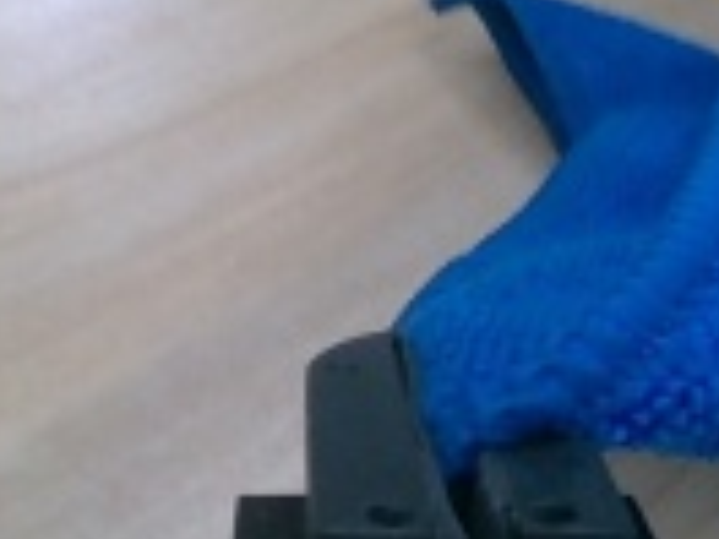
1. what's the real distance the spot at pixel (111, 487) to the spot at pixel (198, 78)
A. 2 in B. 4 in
B.
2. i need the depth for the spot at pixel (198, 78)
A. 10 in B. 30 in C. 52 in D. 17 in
A.
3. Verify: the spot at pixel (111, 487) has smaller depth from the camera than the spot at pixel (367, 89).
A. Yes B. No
A.
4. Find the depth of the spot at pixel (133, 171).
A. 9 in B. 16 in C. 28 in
A.
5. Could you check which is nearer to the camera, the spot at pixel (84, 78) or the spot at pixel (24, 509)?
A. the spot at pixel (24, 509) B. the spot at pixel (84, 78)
A.
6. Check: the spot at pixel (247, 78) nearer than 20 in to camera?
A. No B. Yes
B.
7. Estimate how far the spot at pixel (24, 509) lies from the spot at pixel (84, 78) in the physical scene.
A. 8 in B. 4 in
B.
